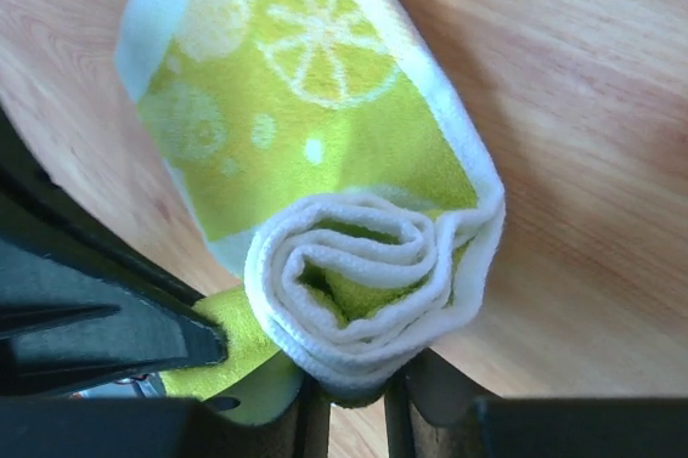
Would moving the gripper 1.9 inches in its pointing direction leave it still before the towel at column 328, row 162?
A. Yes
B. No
B. No
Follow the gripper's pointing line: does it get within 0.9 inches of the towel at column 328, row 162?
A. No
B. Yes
A. No
